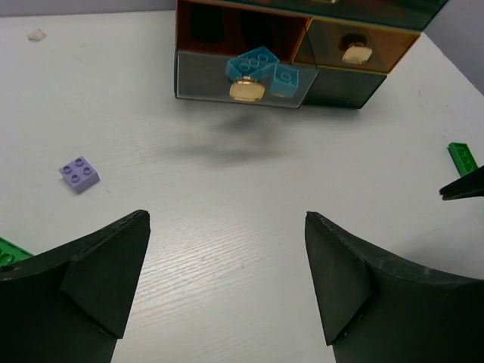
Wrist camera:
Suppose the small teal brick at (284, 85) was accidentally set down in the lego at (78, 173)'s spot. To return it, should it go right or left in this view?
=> Right.
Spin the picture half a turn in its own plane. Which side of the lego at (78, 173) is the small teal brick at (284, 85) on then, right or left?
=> Left.
